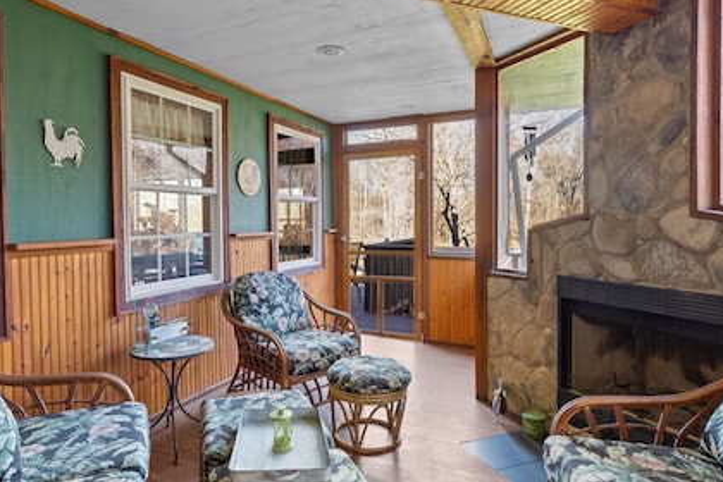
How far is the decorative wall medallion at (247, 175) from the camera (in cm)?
428.1
